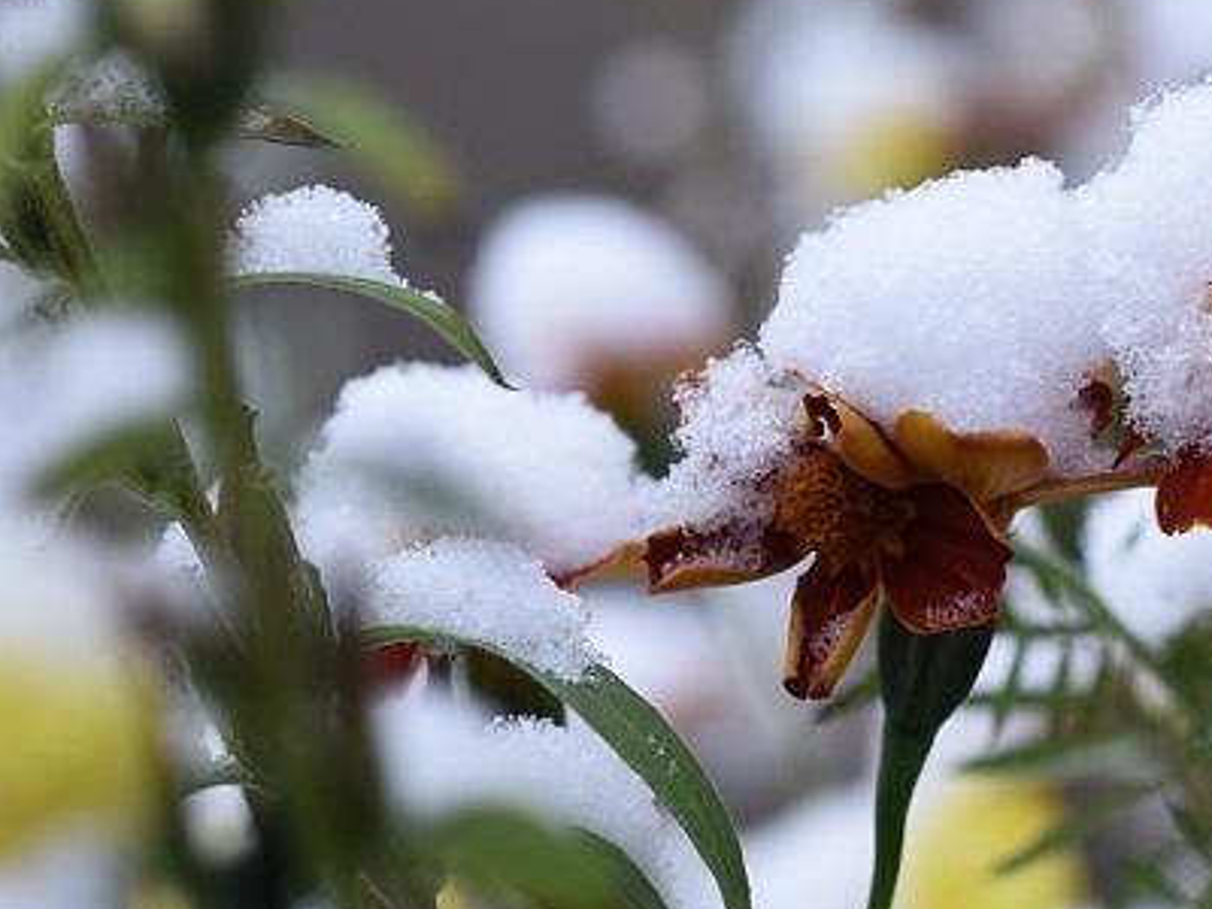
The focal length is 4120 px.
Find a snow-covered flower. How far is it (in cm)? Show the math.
Pixel: (895, 416)
Opposite edges: (786, 683), (1058, 174)
Span in the image = √((1058 − 786)² + (683 − 174)²) = 577 px
Physical span ≈ 5.5 cm
Depth = focal length × physical span ÷ span in the image = 4120 × 5.5 ÷ 577 = 39.3 cm
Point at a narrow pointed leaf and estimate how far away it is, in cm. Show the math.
Pixel: (634, 752)
Opposite edges: (383, 619), (749, 874)
Span in the image = √((749 − 383)² + (874 − 619)²) = 446 px
Physical span ≈ 4.1 cm
Depth = focal length × physical span ÷ span in the image = 4120 × 4.1 ÷ 446 = 37.9 cm
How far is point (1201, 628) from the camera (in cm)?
48.9
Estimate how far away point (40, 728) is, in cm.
26.9
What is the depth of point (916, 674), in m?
0.393
